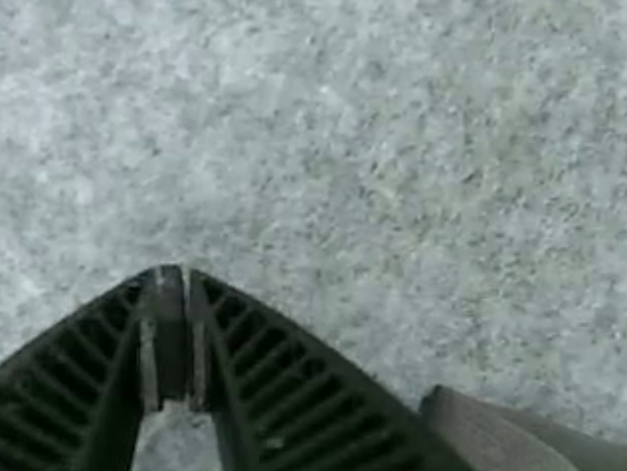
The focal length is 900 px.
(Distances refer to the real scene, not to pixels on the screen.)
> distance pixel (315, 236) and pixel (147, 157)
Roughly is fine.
It's about 3cm.
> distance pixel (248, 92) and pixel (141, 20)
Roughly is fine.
It's about 2cm.
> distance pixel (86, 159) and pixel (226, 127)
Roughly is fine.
It's about 2cm.
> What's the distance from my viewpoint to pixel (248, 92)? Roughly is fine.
Looks like 14cm.
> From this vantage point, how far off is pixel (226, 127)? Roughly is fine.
14cm or so.
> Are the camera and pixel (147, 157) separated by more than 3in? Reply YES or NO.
YES
